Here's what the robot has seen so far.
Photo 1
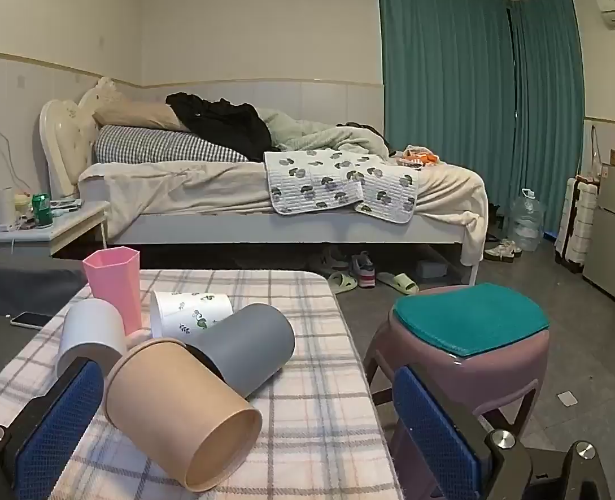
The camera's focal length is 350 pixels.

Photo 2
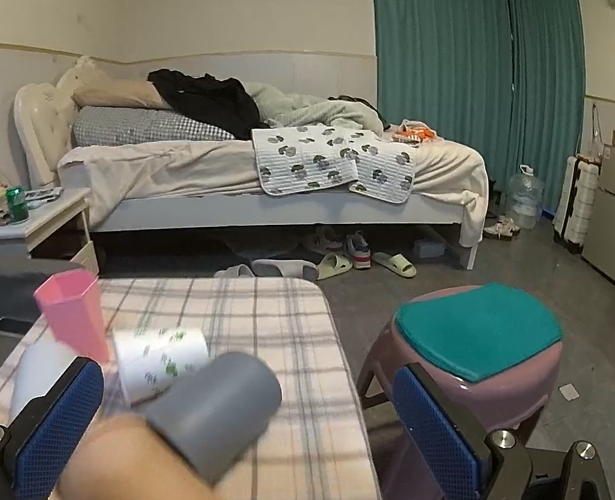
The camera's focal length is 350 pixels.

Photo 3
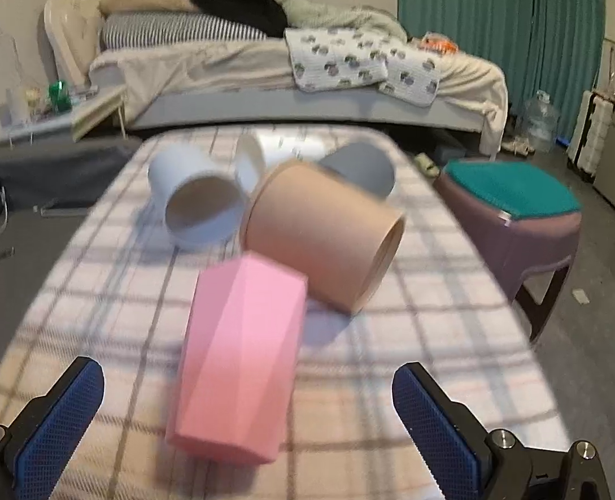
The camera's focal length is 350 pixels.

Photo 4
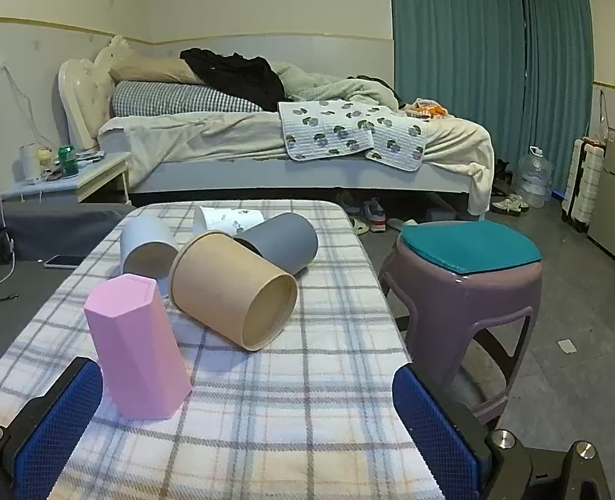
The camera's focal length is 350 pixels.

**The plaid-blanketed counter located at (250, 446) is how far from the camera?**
0.207 metres

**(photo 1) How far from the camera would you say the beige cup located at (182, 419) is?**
0.179 metres

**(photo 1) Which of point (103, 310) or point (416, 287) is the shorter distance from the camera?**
Point (103, 310)

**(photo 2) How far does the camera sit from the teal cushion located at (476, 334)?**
0.465 metres

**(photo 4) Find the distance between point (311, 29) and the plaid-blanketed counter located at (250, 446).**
3.079 metres

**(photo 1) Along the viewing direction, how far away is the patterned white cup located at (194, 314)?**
0.337 metres

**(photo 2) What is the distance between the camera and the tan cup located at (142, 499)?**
0.129 metres

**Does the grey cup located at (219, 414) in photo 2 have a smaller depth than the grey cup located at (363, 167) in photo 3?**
Yes

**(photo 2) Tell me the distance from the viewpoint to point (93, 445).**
0.146 metres

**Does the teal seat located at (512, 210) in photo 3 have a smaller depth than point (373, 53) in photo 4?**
Yes

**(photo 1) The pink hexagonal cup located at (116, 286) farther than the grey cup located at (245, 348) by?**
0.066 metres

